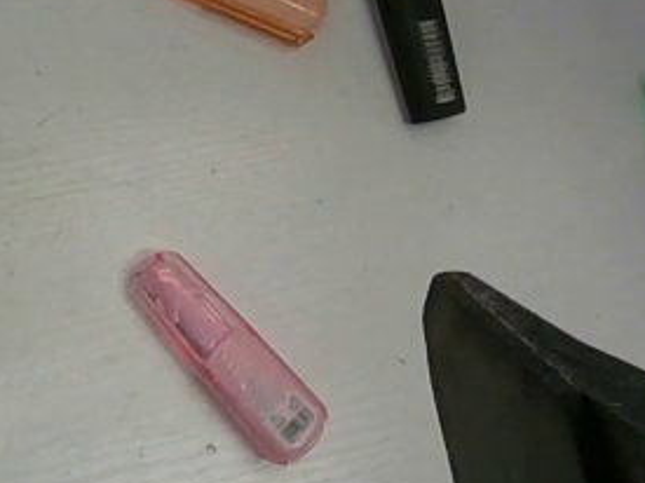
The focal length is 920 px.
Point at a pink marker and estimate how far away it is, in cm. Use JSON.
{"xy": [226, 352], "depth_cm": 30.8}
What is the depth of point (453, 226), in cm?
36.1
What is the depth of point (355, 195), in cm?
34.8
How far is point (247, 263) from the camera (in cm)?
32.9
